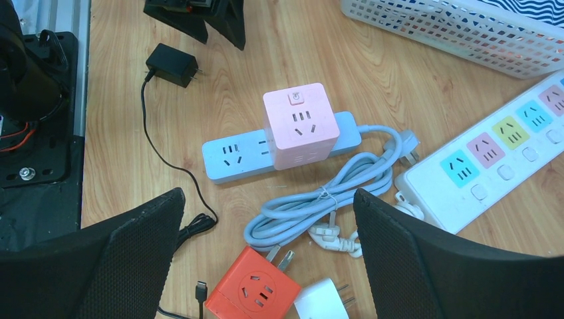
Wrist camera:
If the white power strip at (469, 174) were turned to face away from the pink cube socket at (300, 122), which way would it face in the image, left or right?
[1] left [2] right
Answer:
2
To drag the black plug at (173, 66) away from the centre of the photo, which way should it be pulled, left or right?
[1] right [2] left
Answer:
2
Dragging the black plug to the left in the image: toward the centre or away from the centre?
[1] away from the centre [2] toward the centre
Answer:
1
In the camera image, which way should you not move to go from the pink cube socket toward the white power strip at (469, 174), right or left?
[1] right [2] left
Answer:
2
